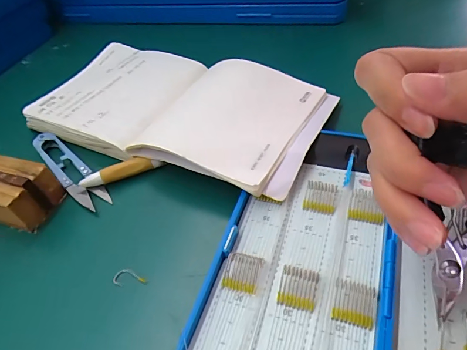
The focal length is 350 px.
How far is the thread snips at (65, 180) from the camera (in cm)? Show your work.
Endpoints: (36, 136), (96, 211)
Actual size ~ 7.5 cm
Size in pixels = sqrt((96 - 36)**2 + (211 - 136)**2) = 96 px
Distance = focal length * actual size / size in pixels = 350 * 7.5 / 96 = 27.3 cm
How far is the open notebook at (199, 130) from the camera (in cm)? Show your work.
Endpoints: (23, 107), (294, 178)
Actual size ~ 23.0 cm
Size in pixels = sqrt((294 - 23)**2 + (178 - 107)**2) = 280 px
Distance = focal length * actual size / size in pixels = 350 * 23.0 / 280 = 28.8 cm
